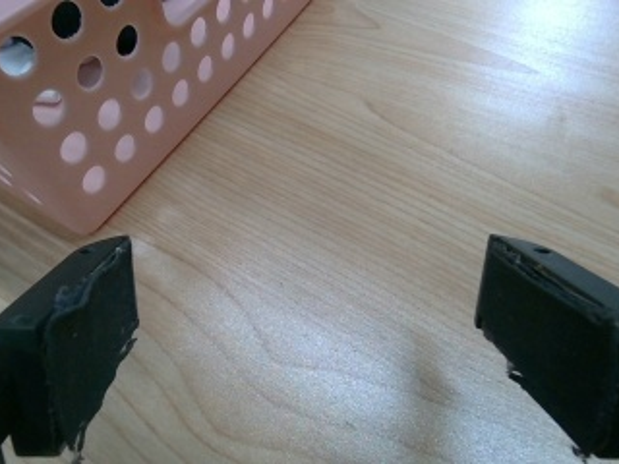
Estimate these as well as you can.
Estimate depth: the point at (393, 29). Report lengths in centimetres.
Approximately 20.3 cm.
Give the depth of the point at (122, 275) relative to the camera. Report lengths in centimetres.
Close to 8.6 cm.
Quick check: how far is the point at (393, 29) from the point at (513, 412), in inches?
6.6 in
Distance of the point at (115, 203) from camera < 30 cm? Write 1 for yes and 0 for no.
1
